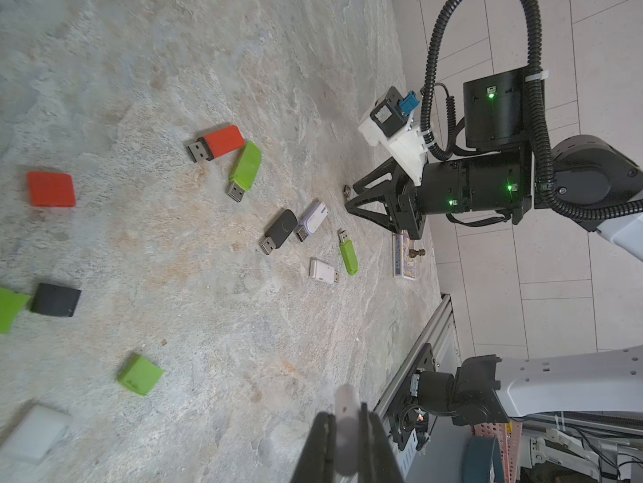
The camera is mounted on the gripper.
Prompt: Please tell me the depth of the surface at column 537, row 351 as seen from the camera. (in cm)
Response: About 65 centimeters.

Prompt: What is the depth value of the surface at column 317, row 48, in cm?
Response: Roughly 39 centimeters from the viewpoint.

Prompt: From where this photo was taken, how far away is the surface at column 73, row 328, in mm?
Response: Looks like 172 millimeters.

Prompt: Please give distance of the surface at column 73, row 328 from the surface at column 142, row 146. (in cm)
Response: Approximately 11 centimeters.

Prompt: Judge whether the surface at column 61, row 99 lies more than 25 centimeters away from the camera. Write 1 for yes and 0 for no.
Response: 0

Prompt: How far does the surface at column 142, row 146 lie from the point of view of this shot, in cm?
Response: Roughly 21 centimeters from the viewpoint.

